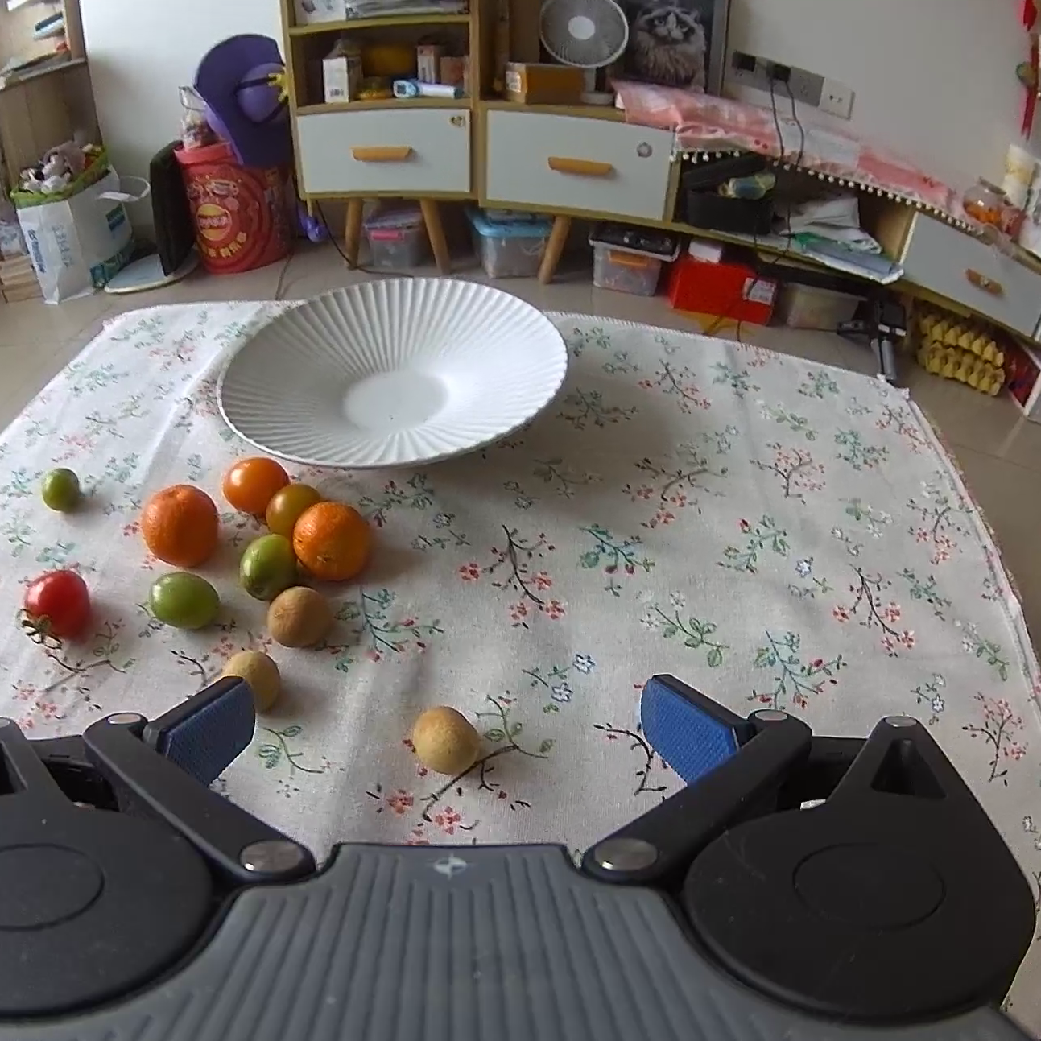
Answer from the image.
**I'm wondering whether the small tan fruit located at (x=298, y=617) is less wide than 0.01 metres.**
nope

**the ribbed white ceramic plate vs the small tan fruit located at (x=298, y=617), which is further away**
the ribbed white ceramic plate

**depth of the red tomato located at (x=56, y=599)**
0.255 metres

